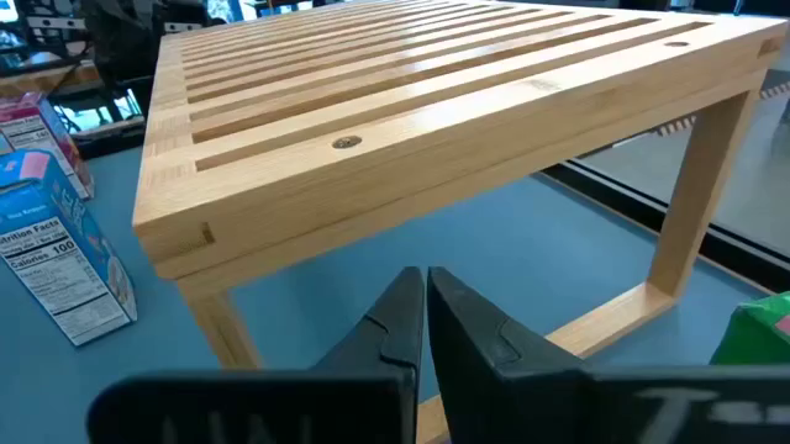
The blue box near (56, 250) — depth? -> About 25.2 centimetres.
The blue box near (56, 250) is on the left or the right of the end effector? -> Left.
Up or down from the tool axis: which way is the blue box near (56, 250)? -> Down.
